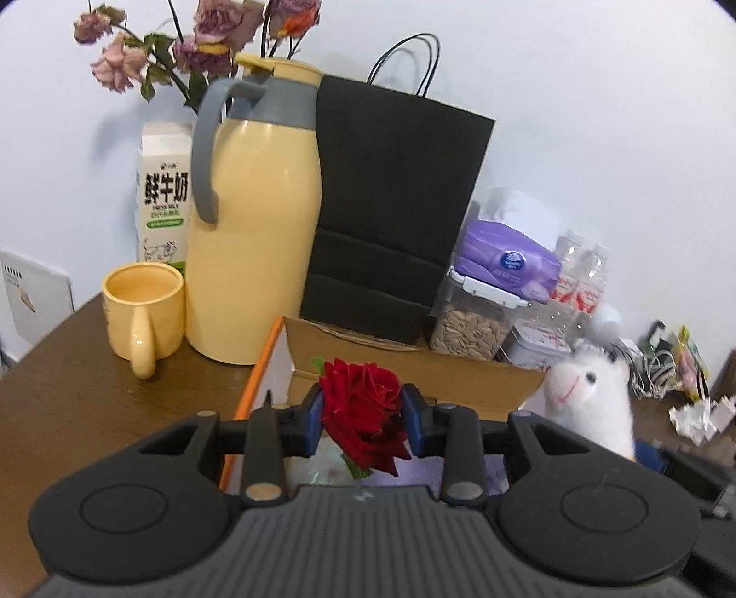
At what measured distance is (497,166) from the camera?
0.478 meters

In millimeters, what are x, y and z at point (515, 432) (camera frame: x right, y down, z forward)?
(42, 35, 85)

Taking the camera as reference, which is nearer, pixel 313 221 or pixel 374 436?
pixel 374 436

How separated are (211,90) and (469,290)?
0.363 m

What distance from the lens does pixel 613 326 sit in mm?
514

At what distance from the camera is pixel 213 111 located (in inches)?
8.20

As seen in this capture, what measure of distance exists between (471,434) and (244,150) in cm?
28.0

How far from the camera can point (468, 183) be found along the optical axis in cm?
38.6

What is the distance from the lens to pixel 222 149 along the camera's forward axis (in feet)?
0.867

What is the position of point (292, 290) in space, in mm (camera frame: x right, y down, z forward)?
(-76, -17, 354)

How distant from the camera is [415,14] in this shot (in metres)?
0.377

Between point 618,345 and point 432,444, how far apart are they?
26.30 inches

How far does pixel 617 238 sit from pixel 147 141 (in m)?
0.763

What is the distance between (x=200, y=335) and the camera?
1.117 ft

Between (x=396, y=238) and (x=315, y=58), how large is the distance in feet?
1.032

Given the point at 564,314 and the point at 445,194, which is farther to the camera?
the point at 564,314

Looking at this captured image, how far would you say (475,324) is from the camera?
0.452 meters

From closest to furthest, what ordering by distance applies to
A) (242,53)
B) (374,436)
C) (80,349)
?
(374,436)
(242,53)
(80,349)

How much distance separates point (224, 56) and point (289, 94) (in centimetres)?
11.0

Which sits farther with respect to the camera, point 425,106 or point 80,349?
point 425,106

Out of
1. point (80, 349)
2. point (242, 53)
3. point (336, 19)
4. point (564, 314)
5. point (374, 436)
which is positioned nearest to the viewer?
point (374, 436)

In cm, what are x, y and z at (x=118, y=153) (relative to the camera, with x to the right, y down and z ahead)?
(-48.0, -29.9, 49.2)

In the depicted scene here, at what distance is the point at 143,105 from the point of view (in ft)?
1.483
